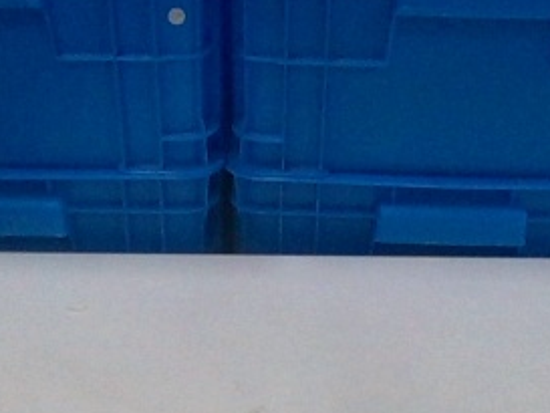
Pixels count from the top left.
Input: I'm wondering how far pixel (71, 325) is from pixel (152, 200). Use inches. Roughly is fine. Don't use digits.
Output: Five inches
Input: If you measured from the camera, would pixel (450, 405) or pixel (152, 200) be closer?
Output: Pixel (450, 405)
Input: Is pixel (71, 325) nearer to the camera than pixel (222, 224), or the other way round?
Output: Pixel (71, 325)
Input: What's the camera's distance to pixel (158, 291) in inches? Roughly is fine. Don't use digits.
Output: Twenty-one inches
